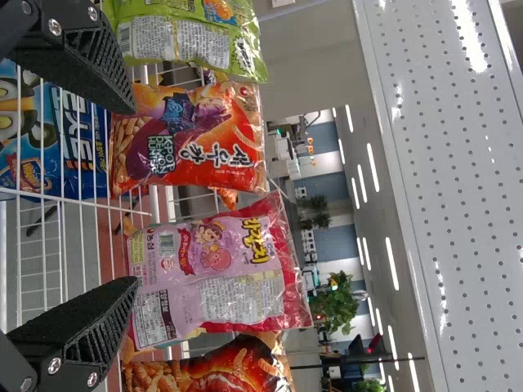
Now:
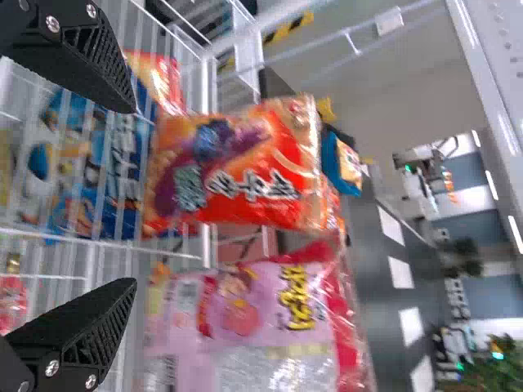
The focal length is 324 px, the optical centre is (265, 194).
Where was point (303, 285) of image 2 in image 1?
[259, 232]
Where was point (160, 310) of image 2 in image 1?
[145, 258]
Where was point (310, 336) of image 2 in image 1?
[267, 266]
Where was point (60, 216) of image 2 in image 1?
[2, 173]
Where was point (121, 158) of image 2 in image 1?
[72, 118]
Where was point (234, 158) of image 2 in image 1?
[202, 131]
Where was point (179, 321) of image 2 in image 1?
[164, 264]
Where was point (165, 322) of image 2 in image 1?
[151, 266]
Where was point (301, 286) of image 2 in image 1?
[257, 233]
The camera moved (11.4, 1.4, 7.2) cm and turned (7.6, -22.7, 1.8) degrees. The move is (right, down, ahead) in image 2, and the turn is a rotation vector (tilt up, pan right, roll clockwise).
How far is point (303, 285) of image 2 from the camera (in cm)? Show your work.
In image 1: (259, 232)
Lens distortion: small
Without the rotation = (259, 232) rotated by (-7.6, 22.7, -1.8) degrees = (398, 280)
Shift in x = 398 - 303 = 95 px
Pixels from centre = 398 - 265 = 133 px
Depth = (focal length * move right - pixels from centre * move ahead) / shift = (324 * 11.4 - 133 * 7.2) / 95 = (3693.6 - 957.6) / 95 = 2736 / 95 = 28.8 cm
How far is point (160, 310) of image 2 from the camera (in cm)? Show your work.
In image 1: (145, 258)
Lens distortion: small
Without the rotation = (145, 258) rotated by (-7.6, 22.7, -1.8) degrees = (280, 301)
Shift in x = 280 - 160 = 120 px
Pixels from centre = 280 - 265 = 15 px
Depth = (focal length * move right - pixels from centre * move ahead) / shift = (324 * 11.4 - 15 * 7.2) / 120 = (3693.6 - 108) / 120 = 3585.6 / 120 = 29.9 cm
